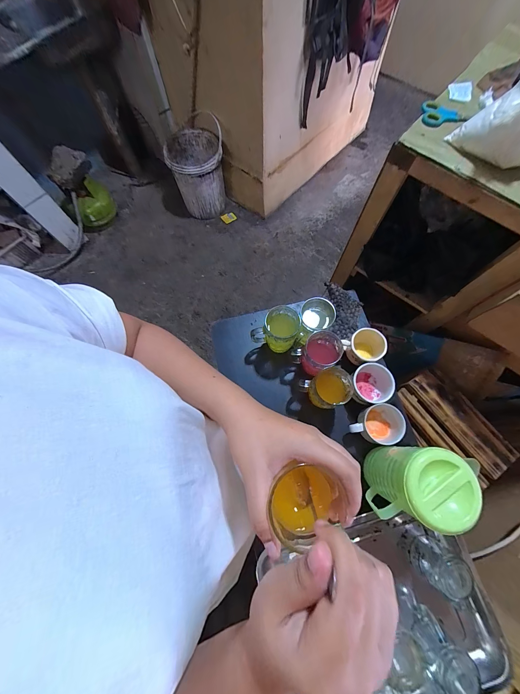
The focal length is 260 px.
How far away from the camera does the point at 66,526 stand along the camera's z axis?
0.17 m

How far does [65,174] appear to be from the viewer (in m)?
1.18

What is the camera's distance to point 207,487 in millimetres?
268

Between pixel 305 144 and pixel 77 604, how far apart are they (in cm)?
191.9

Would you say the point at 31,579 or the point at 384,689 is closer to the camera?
the point at 31,579

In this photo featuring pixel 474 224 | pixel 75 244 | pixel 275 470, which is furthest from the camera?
pixel 75 244

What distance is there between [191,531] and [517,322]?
0.66 meters

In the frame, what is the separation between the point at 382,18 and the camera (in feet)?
3.56

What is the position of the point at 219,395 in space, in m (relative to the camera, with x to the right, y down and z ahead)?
(-0.042, 0.051, 0.286)

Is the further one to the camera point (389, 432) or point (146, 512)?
point (389, 432)

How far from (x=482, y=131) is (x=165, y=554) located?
69.7cm

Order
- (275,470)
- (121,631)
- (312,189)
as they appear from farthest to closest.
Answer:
1. (312,189)
2. (275,470)
3. (121,631)

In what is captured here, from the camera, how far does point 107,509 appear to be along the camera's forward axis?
0.596ft

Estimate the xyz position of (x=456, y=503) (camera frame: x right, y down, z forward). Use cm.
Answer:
(27.6, 21.8, 36.5)

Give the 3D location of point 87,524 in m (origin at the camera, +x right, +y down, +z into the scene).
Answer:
(-0.107, 0.111, 0.172)

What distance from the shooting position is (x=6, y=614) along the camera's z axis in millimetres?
137

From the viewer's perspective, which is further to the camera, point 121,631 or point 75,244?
point 75,244

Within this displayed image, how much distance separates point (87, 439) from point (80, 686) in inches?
4.81

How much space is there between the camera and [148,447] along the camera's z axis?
0.21m

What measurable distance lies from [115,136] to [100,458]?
1880 millimetres

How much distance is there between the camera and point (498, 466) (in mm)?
648

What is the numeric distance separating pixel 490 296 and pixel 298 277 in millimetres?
1012

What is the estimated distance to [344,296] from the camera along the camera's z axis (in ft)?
2.18
